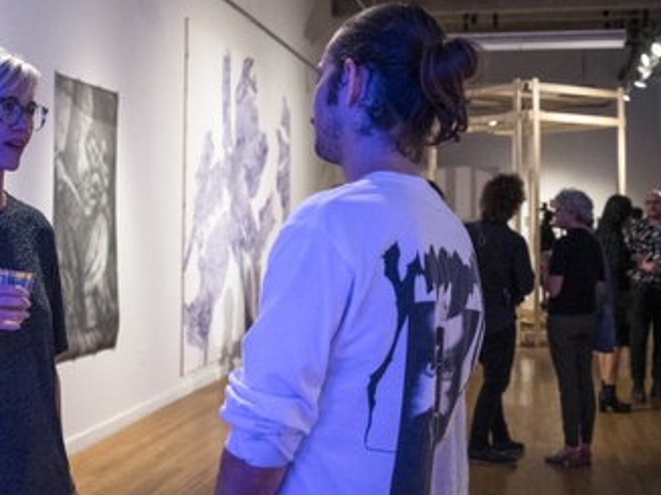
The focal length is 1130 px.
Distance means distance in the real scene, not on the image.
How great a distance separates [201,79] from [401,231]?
838 cm

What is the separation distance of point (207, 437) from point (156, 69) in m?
2.72

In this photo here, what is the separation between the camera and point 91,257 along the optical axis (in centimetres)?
692

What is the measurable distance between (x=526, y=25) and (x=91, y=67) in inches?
528

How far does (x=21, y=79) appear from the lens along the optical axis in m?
1.94

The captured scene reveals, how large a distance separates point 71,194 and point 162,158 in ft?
6.37

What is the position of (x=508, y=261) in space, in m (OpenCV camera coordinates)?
(1.01, 0.07, 6.70)

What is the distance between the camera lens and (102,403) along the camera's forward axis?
7.24m

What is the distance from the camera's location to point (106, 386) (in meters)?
7.31

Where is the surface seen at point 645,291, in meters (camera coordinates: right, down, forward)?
(2.44, 0.33, 9.25)

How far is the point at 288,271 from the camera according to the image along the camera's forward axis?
127 centimetres

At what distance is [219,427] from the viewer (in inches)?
315

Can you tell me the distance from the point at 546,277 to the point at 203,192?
371 centimetres

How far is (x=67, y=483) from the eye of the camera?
2.00m

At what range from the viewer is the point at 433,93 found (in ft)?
4.58

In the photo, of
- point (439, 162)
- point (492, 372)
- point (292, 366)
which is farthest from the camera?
point (439, 162)

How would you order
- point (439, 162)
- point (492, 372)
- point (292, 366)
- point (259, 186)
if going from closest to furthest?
point (292, 366), point (492, 372), point (259, 186), point (439, 162)

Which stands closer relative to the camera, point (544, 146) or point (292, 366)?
point (292, 366)

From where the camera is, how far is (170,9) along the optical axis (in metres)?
8.65

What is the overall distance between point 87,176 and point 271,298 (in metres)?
5.77

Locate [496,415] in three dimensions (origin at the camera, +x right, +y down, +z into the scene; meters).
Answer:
(1.01, 1.03, 7.24)
